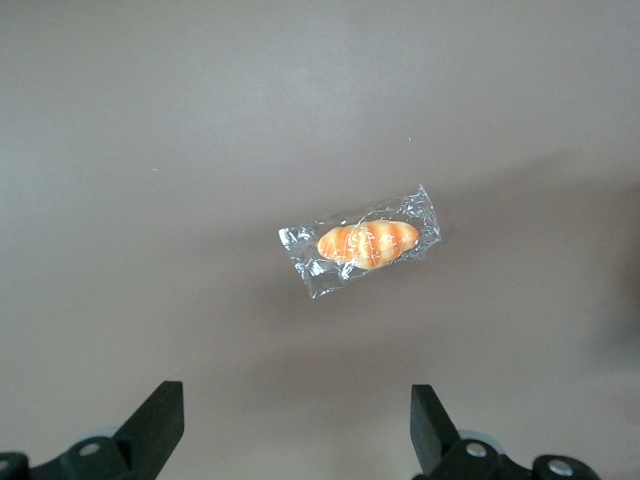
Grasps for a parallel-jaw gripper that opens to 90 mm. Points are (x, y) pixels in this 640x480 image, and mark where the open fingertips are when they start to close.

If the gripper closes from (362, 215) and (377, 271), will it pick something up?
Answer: Yes

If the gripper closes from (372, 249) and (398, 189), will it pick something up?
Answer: No

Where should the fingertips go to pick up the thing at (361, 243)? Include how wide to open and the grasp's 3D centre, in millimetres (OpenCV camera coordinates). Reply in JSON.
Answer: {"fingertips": [[360, 213], [378, 272]], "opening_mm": 87, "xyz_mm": [64, -2, 528]}

